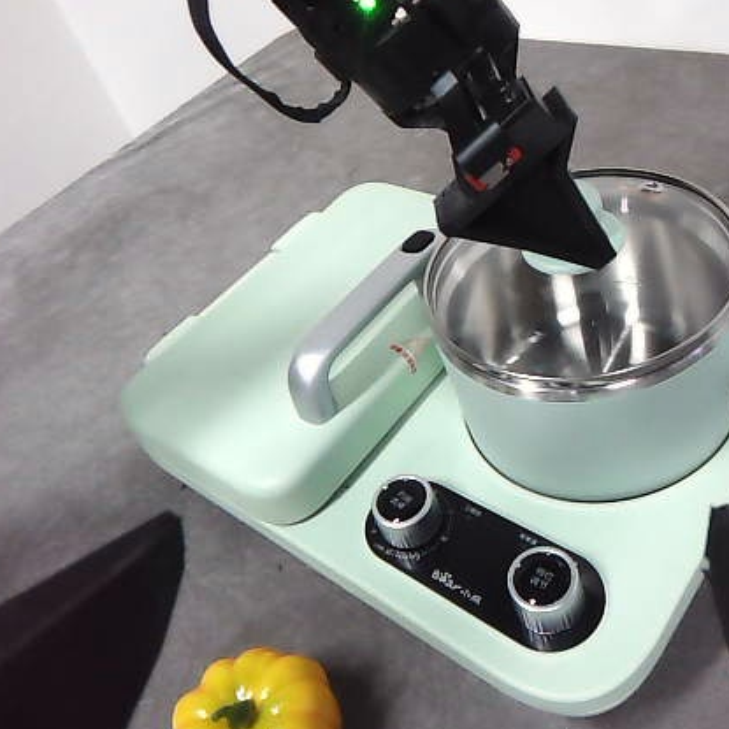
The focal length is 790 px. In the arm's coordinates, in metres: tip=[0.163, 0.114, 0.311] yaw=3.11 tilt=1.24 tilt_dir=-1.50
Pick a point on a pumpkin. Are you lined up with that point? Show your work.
Pumpkin: at (257, 719)
Where the gripper would land if lowered vertically: below the image
Error right in the image ≈ -0.156 m
Error up in the image ≈ 0.092 m
Image right, in the arm's axes = (cos(yaw), sin(yaw)) = (cos(3.11), sin(3.11)) = (-1.000, 0.032)
Image up, in the arm's axes = (-sin(yaw), cos(yaw)) = (-0.032, -1.000)
Move = error right × image right + error up × image up = -0.156 × (-1.000, 0.032) + 0.092 × (-0.032, -1.000) = (0.153, -0.097) m
Target = tip + move = (0.163, 0.114) + (0.153, -0.097) = (0.316, 0.017) m
Length of the move = √(0.153² + (-0.097)²) = 0.181 m
Lined up (within 0.02 m)? 0.181 ≥ 0.02, so no
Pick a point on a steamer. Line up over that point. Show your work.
Steamer: at (598, 420)
Where the gripper would land if lowered vertically: below the image
Error right in the image ≈ 0.025 m
Error up in the image ≈ 0.172 m
Image right, in the arm's axes = (cos(yaw), sin(yaw)) = (cos(3.11), sin(3.11)) = (-1.000, 0.032)
Image up, in the arm's axes = (-sin(yaw), cos(yaw)) = (-0.032, -1.000)
Move = error right × image right + error up × image up = 0.025 × (-1.000, 0.032) + 0.172 × (-0.032, -1.000) = (-0.031, -0.171) m
Target = tip + move = (0.163, 0.114) + (-0.031, -0.171) = (0.132, -0.057) m
Length of the move = √((-0.031)² + (-0.171)²) = 0.174 m
Lined up to begin with (within 0.02 m)? 0.174 ≥ 0.02, so no
